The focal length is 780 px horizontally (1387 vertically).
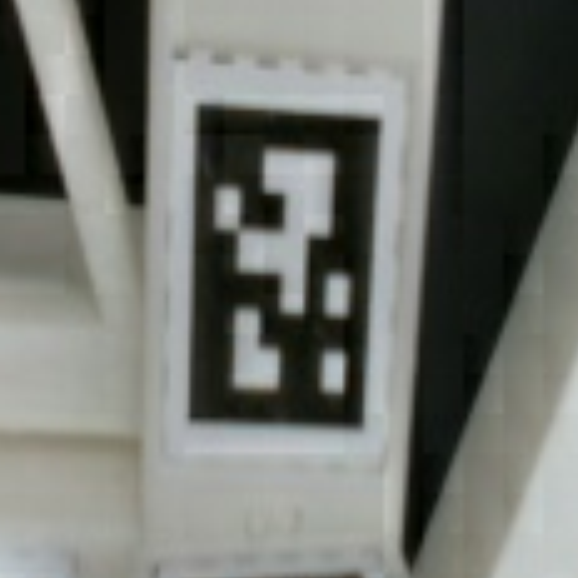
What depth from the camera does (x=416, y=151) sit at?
0.407ft

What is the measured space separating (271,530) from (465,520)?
7.6 centimetres

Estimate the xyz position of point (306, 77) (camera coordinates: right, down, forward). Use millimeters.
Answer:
(3, -18, 120)

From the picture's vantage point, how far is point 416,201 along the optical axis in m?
0.125

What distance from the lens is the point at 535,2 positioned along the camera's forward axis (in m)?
0.189

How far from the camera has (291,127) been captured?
0.121m

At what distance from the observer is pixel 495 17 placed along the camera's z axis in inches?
7.40

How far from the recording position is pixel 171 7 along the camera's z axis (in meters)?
0.117

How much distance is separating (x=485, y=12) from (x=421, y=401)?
5.4 cm

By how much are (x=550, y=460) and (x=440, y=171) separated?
0.045 meters

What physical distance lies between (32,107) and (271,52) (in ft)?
0.250

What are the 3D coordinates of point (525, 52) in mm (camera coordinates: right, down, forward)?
(55, -31, 190)

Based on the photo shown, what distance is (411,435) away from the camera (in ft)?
0.654

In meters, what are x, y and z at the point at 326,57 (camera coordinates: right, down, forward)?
(0.006, -0.020, 0.120)

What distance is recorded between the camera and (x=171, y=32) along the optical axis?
11.7 cm

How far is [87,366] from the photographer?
134mm
